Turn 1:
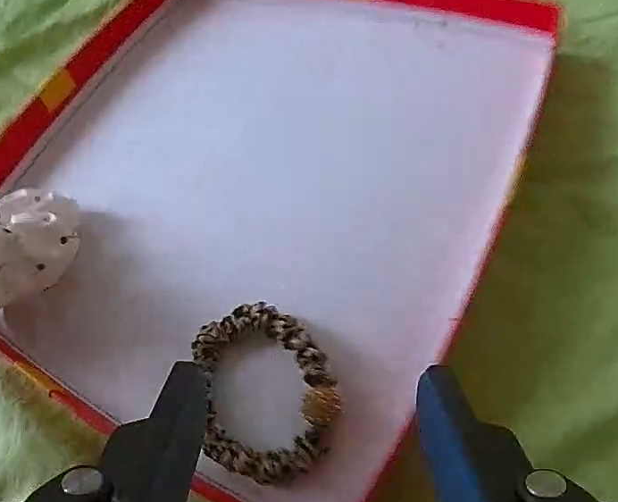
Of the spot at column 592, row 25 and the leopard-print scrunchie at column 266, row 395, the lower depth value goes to the leopard-print scrunchie at column 266, row 395.
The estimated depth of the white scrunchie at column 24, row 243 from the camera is 21.0 cm.
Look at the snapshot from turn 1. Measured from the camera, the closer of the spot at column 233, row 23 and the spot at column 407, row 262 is the spot at column 407, row 262.
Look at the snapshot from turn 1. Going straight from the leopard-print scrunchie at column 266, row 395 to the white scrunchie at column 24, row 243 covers 12.0 cm.
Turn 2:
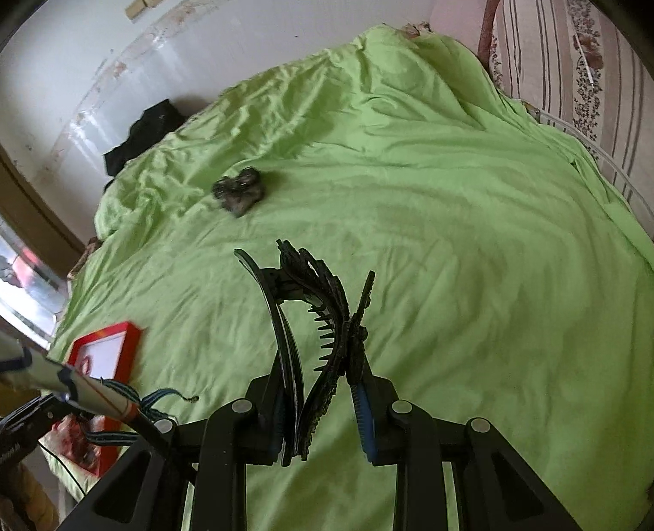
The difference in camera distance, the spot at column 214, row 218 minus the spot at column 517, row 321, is 29.4 cm.
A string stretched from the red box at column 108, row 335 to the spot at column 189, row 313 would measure 23.5 cm.
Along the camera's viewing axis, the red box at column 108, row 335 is 35.9 cm out.
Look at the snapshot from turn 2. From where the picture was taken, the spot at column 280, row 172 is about 45.6 cm away.
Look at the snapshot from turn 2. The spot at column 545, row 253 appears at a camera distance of 18.6 cm.
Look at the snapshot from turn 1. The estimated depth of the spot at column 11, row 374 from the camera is 21.4 cm.
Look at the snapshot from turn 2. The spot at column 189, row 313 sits 32.4 cm from the camera.
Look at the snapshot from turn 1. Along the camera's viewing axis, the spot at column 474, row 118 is 23.8 cm out.
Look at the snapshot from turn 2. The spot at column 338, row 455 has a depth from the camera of 15.8 cm.
